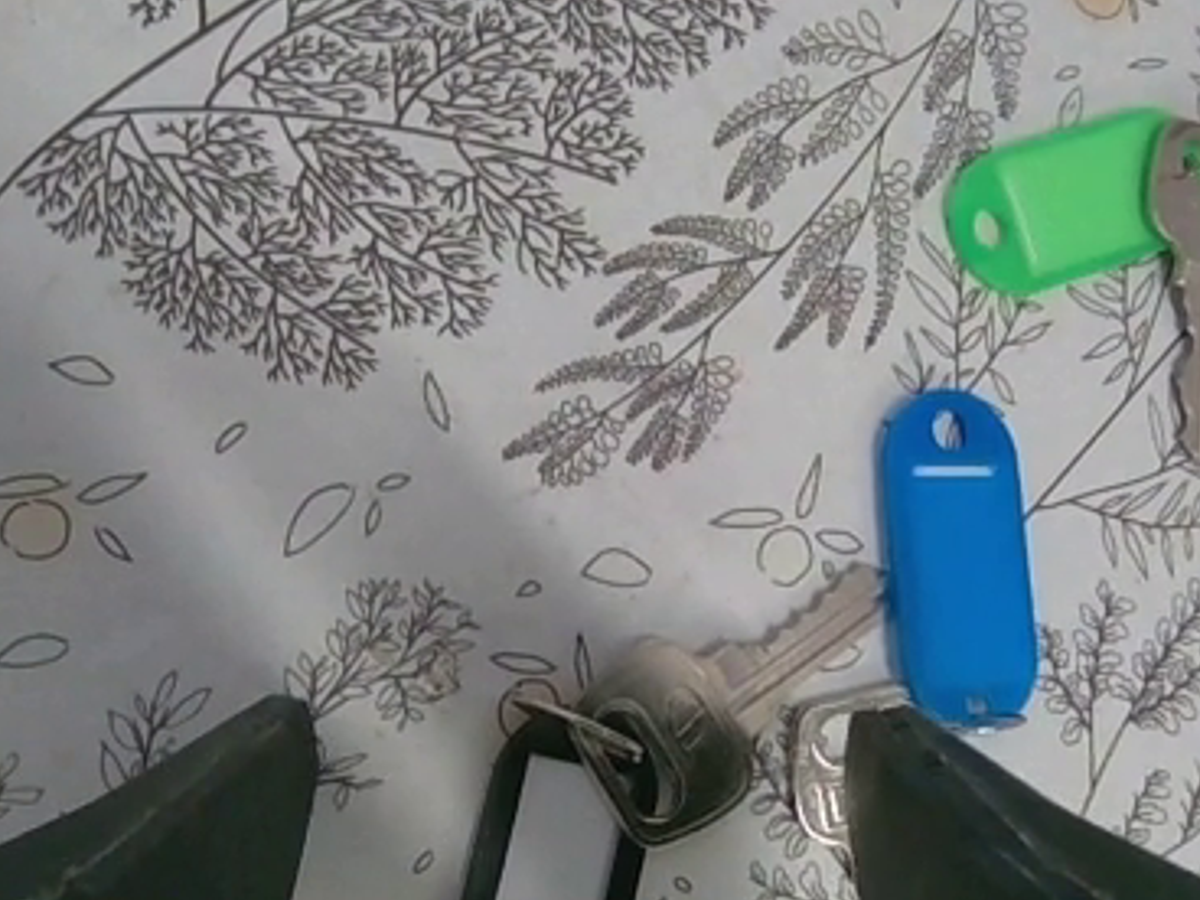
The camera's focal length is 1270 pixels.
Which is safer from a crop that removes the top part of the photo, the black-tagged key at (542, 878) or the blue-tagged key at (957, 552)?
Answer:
the black-tagged key
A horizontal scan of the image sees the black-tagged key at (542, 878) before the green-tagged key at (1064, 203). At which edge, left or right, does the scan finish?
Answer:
right
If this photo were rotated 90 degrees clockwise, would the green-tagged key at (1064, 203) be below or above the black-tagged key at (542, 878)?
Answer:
below
